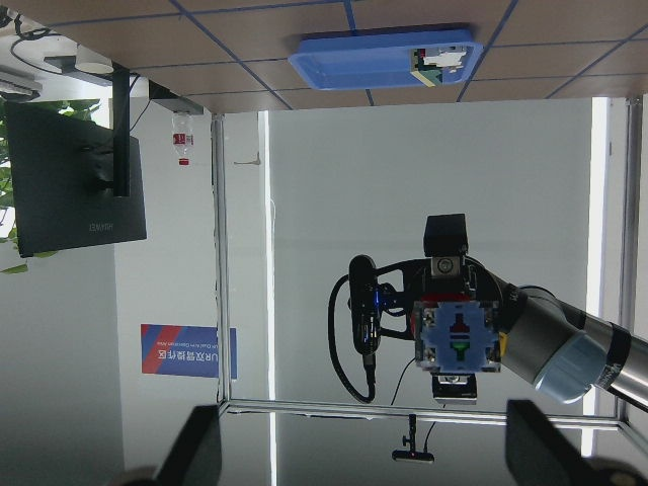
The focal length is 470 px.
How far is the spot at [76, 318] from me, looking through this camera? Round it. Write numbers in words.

two hundred eighty-six centimetres

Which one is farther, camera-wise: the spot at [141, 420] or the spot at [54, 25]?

the spot at [141, 420]

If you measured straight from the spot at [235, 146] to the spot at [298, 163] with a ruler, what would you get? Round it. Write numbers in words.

thirty-six centimetres

